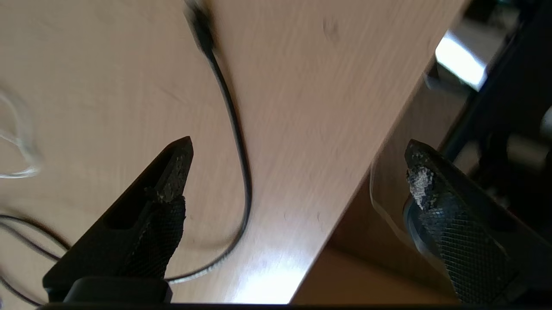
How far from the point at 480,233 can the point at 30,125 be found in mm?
386

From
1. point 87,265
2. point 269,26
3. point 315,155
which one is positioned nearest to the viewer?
point 87,265

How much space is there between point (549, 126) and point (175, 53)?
0.30m

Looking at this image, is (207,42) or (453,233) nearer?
(453,233)

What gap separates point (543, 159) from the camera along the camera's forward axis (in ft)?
0.71

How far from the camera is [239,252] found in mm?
309

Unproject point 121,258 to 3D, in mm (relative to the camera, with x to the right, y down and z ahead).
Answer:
(-36, 23, 64)

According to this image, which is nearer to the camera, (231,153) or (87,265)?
(87,265)

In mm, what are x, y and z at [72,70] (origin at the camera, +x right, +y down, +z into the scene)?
(-186, -80, 252)

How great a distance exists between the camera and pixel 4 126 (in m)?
0.29

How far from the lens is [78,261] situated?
62 mm

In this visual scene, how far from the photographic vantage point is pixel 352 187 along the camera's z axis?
0.24 m

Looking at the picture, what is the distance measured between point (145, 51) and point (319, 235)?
22.6cm

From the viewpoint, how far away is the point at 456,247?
8.0 centimetres

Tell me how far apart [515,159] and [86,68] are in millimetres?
375

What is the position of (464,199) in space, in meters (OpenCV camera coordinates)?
(0.053, 0.012, 0.078)

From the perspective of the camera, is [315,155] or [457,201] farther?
[315,155]

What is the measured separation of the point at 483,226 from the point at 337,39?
16.0 centimetres

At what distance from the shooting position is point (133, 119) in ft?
0.85

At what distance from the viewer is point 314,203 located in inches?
10.20

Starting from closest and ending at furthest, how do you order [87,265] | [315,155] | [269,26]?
[87,265] → [269,26] → [315,155]

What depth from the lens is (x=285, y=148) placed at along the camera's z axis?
238mm

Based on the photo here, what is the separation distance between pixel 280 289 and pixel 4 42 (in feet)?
1.20
